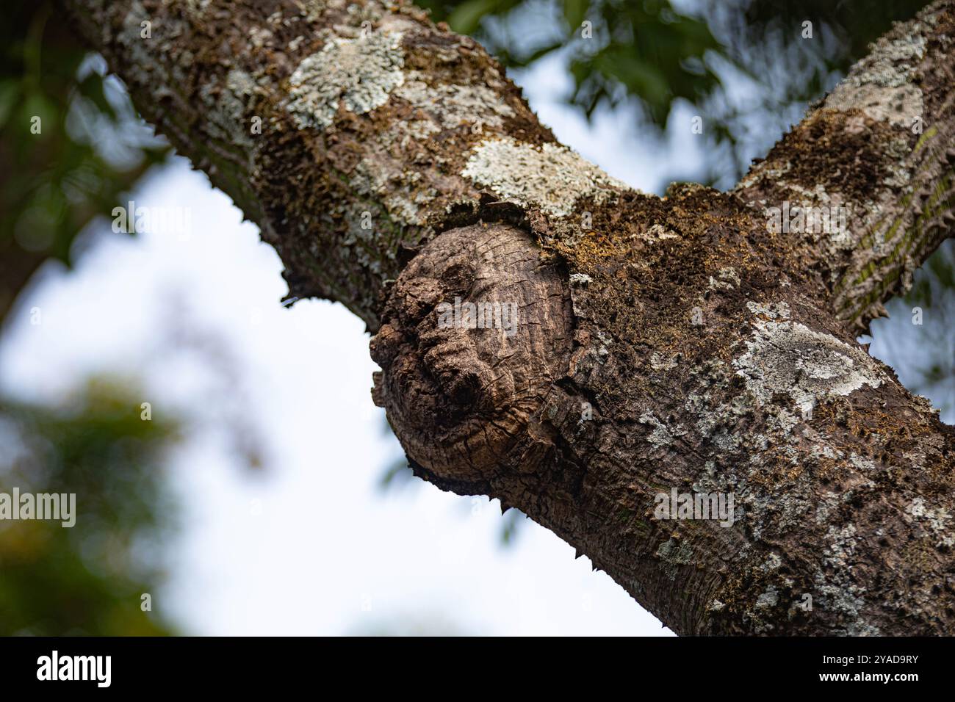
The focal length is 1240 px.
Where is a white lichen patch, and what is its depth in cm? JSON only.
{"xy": [540, 175], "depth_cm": 63.0}
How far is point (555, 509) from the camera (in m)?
0.562
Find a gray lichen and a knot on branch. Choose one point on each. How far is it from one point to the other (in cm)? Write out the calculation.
Gray lichen: at (799, 362), depth ~ 54.7 cm
Knot on branch: at (473, 355), depth ~ 55.1 cm
Gap in the image plane ~ 14.4 cm
Depth gap = 55.1 - 54.7 = 0.4 cm
Straight-line distance = sqrt(gap in the image plane**2 + depth gap**2) = sqrt(14.4**2 + 0.4**2) = 14.4 cm
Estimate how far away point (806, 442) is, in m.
0.524
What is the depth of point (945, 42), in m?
0.691
